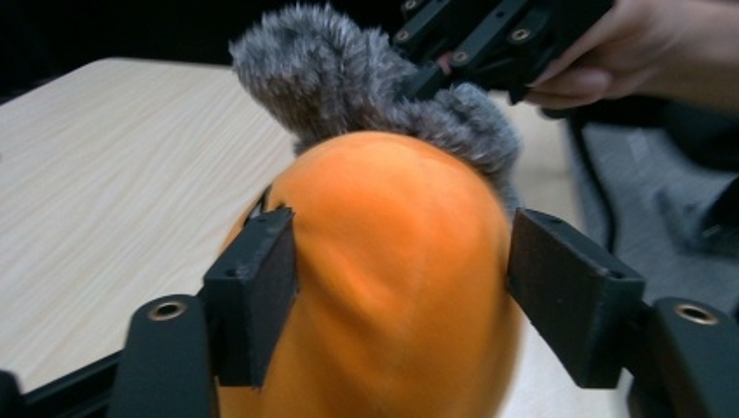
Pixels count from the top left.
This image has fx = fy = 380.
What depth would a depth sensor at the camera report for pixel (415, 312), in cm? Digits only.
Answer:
9.4
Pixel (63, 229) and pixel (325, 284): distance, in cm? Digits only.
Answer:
28.1
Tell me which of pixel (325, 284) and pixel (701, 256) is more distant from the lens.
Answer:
pixel (701, 256)
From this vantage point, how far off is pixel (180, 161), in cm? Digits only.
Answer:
33.4
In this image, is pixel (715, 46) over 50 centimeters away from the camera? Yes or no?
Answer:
no
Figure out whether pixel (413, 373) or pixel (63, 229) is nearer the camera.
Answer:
pixel (413, 373)
